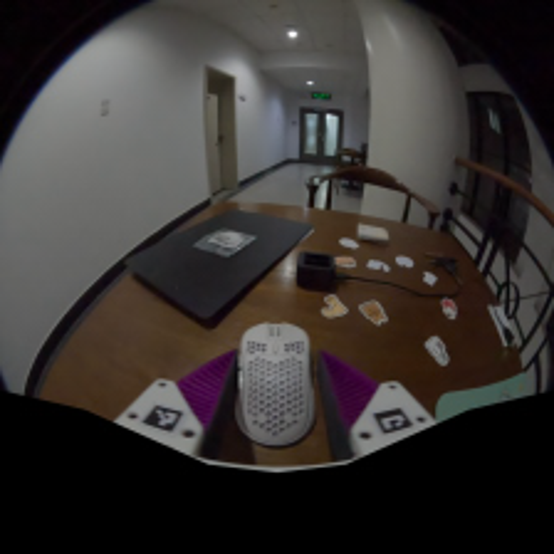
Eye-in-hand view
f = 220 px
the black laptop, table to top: 2.0 cm.
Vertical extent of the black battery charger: 3.3 cm.
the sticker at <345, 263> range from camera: 34.8 cm.
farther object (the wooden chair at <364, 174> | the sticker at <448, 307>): The wooden chair.
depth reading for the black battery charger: 28.1 cm.
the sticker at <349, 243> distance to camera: 40.6 cm.
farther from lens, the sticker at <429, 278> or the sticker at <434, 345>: The sticker at <429, 278>.
